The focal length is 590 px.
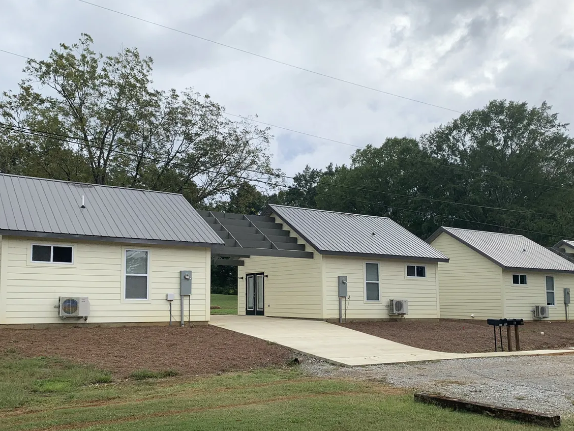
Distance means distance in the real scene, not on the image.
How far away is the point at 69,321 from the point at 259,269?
10159mm

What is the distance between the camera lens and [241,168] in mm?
37774

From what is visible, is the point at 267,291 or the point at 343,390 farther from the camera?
the point at 267,291

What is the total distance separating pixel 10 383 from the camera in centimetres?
929

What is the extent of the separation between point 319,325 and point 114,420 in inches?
504

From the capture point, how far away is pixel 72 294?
15.9 m

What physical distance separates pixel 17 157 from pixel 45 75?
497 centimetres

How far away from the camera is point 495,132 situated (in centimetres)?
4999

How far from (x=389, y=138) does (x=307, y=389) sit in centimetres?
4511

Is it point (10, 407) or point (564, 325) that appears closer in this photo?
point (10, 407)

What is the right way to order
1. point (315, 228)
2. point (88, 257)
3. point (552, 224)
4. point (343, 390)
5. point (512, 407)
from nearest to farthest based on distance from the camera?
point (512, 407) → point (343, 390) → point (88, 257) → point (315, 228) → point (552, 224)

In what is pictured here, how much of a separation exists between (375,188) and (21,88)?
2822 centimetres

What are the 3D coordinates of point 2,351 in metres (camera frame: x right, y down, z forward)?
(-5.63, 2.70, 11.98)

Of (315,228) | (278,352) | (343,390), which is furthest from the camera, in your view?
(315,228)

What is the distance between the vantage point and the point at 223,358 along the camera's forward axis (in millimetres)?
12273

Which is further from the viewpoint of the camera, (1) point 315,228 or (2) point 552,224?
(2) point 552,224

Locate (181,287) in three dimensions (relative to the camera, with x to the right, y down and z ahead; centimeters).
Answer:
(-307, 211, 1742)

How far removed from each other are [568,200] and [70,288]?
1697 inches

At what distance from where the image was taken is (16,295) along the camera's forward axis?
15259 mm

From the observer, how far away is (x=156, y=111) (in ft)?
120

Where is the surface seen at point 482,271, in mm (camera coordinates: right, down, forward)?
(8952, 2558, 26566)

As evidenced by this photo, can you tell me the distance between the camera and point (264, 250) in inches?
783

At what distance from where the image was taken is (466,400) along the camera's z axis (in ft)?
25.2
